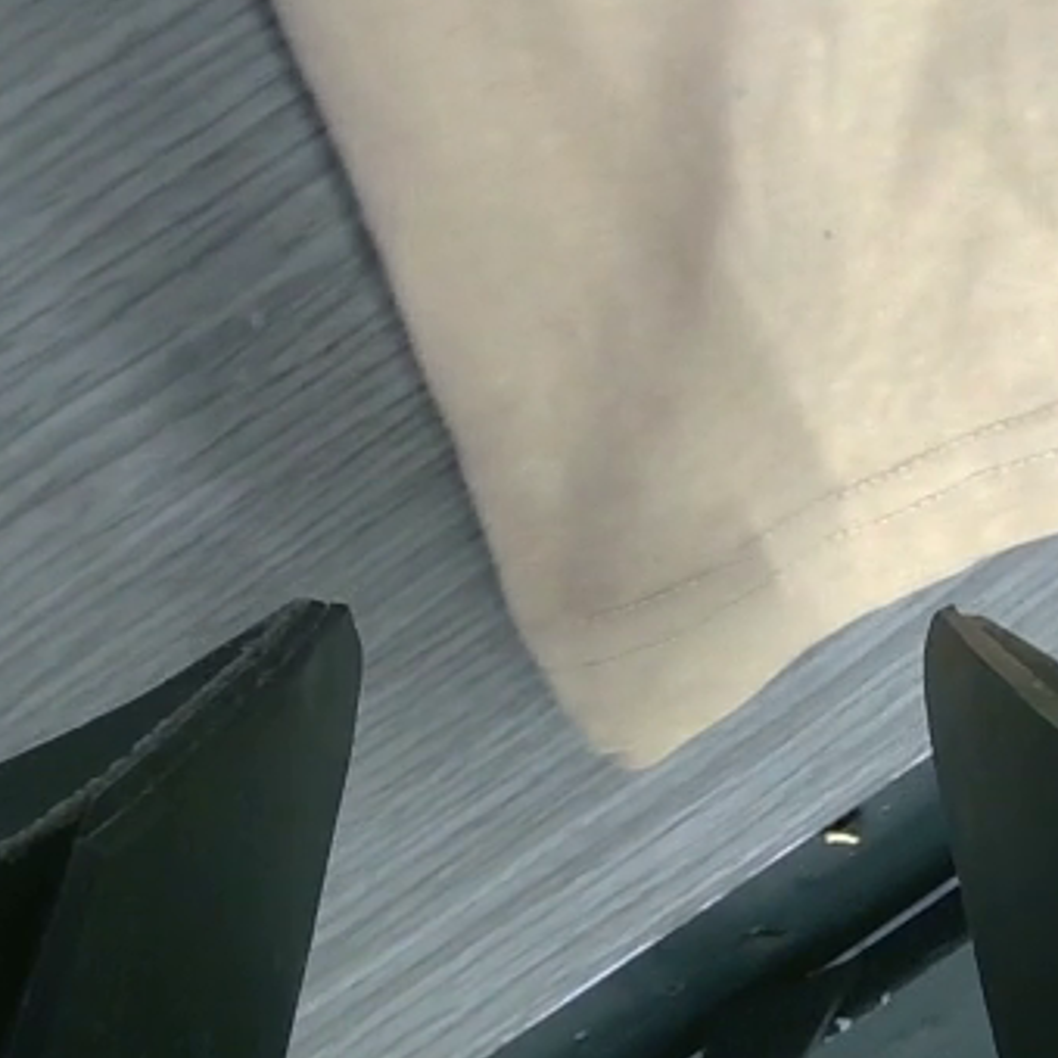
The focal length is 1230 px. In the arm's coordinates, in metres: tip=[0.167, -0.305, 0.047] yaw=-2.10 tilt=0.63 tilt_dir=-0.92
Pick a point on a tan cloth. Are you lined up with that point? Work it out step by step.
Tan cloth: pixel (882, 182)
Going straight down, the gripper lands at: (599, 575)
Error right in the picture ≈ 0.040 m
Error up in the picture ≈ 0.052 m
Picture right, in the arm's axes = (cos(yaw), sin(yaw)) = (cos(-2.10), sin(-2.10)) = (-0.505, -0.863)
Picture up, in the arm's axes = (-sin(yaw), cos(yaw)) = (0.863, -0.505)
Move = error right · picture right + error up · picture up = 0.040 · (-0.505, -0.863) + 0.052 · (0.863, -0.505) = (0.025, -0.061) m
New position = tip + move = (0.167, -0.305) + (0.025, -0.061) = (0.192, -0.366) m
Distance to move = √(0.025² + (-0.061)²) = 0.066 m
Lined up (within 0.02 m)? 0.066 ≥ 0.02, so no
